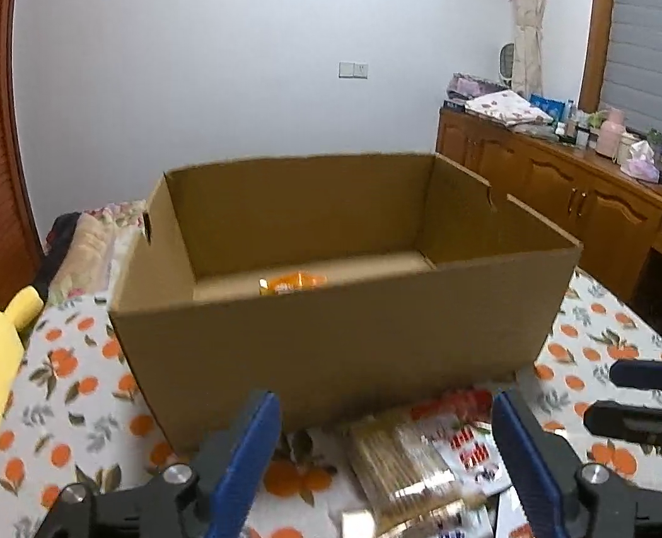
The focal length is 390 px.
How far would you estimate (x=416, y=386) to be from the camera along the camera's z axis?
0.265 m

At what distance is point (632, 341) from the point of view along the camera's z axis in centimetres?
32.7

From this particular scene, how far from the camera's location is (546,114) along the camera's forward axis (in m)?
1.704

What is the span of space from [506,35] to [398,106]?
938mm

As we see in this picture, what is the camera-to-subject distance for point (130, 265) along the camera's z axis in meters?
0.211

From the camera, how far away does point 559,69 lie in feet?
5.509

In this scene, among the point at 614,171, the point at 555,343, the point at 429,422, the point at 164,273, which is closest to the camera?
the point at 429,422

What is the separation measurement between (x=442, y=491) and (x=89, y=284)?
0.876 meters

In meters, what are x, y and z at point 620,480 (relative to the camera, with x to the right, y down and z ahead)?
(0.061, 0.045, 0.057)

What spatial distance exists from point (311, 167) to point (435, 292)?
0.236 meters

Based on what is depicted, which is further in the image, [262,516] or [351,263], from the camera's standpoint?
[351,263]

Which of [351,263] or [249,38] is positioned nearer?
[351,263]

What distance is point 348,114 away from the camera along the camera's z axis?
2116mm

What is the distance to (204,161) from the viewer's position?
200.7cm

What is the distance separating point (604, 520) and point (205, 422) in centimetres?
22.4

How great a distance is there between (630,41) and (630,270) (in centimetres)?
121.9

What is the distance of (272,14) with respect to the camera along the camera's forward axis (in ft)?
5.548

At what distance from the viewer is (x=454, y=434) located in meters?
0.239

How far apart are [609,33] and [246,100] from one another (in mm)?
1963

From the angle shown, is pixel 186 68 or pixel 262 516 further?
pixel 186 68

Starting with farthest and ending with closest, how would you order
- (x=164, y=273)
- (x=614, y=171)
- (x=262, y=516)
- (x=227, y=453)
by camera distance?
(x=614, y=171), (x=164, y=273), (x=262, y=516), (x=227, y=453)

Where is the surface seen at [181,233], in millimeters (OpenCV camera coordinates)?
(-160, -39, 392)

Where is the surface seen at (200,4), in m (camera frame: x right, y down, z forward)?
(-0.707, -1.332, 1.547)
